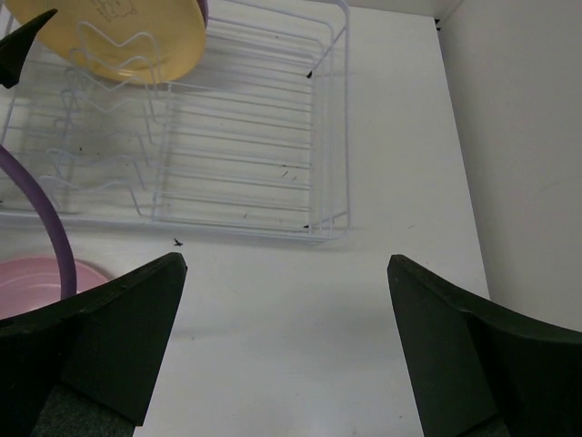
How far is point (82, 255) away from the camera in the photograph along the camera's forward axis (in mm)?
407

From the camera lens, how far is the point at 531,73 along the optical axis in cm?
48.1

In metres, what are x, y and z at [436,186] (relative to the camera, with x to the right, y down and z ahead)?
(0.211, -0.046, 0.547)

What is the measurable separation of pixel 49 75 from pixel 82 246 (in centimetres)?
22.3

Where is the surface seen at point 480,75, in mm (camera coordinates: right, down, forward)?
(293, -227, 571)

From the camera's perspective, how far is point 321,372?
441 millimetres

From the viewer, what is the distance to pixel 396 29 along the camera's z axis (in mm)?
603

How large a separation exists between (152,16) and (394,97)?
36.2cm

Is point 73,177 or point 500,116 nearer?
point 73,177

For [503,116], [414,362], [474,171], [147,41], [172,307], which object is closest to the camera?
[414,362]

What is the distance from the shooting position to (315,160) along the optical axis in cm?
50.5

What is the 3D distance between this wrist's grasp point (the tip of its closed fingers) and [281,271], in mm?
314

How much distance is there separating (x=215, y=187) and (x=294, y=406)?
0.287m

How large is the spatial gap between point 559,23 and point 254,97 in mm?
401

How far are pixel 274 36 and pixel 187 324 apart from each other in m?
0.426

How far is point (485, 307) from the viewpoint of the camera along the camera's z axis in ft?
0.286

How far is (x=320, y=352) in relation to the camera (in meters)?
0.447

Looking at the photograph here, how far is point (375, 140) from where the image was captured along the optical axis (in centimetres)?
53.9

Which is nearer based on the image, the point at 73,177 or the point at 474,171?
the point at 73,177

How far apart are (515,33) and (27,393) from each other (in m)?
0.638

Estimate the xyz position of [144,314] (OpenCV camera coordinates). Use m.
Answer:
(-0.050, 0.032, 0.115)

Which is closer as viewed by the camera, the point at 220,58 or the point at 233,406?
the point at 233,406

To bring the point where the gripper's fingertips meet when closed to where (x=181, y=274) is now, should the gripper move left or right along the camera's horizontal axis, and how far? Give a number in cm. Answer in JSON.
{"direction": "left", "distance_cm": 4.4}

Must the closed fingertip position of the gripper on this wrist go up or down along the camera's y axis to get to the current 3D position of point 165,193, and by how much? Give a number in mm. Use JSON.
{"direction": "up", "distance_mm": 47}

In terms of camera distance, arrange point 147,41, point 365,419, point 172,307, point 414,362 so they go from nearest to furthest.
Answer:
point 414,362 < point 172,307 < point 147,41 < point 365,419

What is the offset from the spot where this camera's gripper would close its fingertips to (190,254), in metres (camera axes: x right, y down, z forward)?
(-0.127, 0.028, 0.288)

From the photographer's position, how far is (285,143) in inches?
19.71
